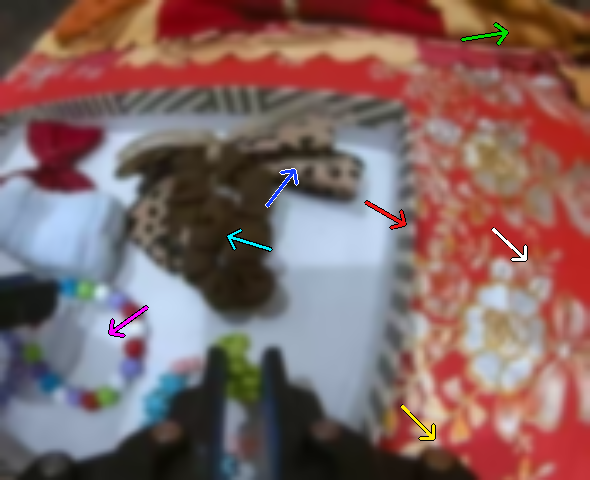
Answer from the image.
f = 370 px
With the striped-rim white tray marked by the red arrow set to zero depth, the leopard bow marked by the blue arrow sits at one inch.
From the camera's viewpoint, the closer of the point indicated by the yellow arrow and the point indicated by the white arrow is the point indicated by the yellow arrow.
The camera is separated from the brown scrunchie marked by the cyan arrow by six inches.
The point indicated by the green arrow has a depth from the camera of ten inches.
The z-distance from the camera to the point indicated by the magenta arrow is six inches.
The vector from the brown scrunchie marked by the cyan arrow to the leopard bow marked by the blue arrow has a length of two inches.
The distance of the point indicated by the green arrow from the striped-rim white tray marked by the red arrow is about ten inches.
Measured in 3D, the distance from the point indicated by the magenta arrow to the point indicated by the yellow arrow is six inches.
